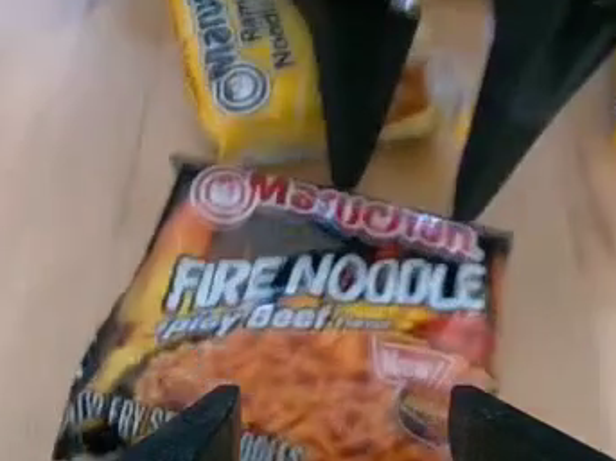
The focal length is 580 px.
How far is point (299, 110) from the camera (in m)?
0.226
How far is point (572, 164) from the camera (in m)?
0.264
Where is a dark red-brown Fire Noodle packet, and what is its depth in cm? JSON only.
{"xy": [311, 345], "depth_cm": 18.1}
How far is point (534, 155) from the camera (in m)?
0.265
